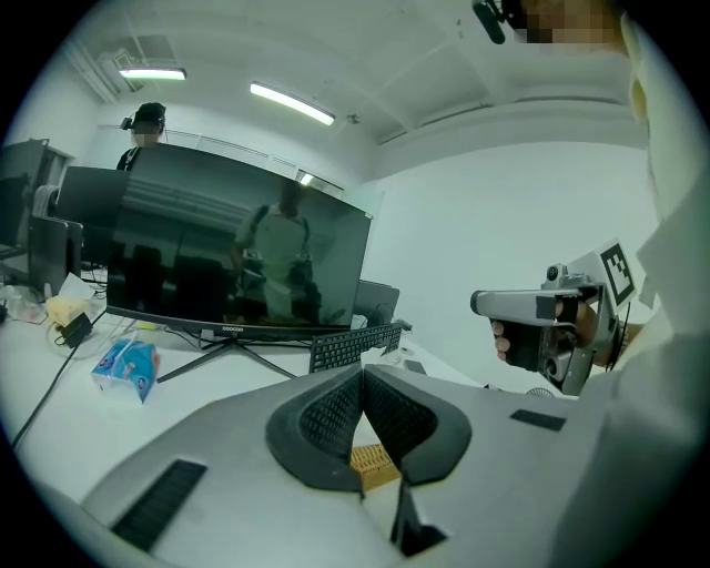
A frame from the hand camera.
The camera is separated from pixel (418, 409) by 0.06 m.
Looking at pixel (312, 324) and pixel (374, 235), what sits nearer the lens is pixel (312, 324).
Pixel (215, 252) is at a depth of 0.28 m.
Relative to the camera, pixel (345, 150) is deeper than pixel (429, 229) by 1.05 m.
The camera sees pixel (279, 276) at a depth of 0.36 m.
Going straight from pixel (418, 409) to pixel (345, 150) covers 3.64 m.
